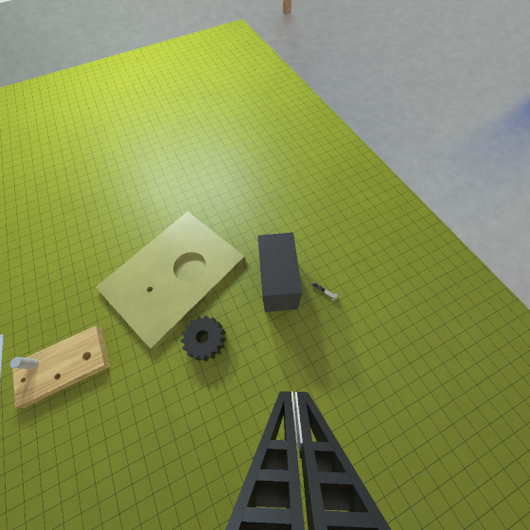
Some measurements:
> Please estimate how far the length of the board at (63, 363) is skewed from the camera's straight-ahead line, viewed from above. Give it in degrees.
68
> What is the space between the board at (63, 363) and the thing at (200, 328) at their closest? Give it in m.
0.090
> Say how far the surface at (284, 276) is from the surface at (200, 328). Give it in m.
0.115
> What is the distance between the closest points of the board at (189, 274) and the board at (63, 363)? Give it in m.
0.027
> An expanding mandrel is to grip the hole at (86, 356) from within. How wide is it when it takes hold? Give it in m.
0.010
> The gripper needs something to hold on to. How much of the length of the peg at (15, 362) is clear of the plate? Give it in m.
0.024
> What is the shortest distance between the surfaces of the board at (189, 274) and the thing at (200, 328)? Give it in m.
0.014
